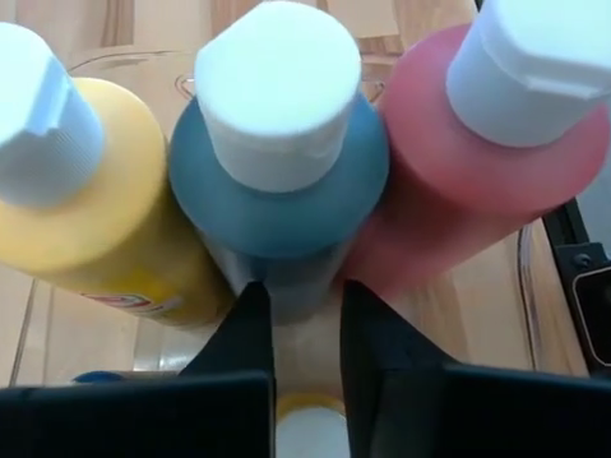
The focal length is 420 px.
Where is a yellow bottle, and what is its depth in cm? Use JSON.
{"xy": [49, 140], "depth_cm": 7.1}
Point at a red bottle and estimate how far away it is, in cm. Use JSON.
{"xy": [500, 88], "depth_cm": 7.2}
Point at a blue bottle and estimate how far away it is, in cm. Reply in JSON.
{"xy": [278, 151], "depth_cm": 6.7}
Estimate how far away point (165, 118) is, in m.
0.26
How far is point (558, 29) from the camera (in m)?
0.06
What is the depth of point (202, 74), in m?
0.07
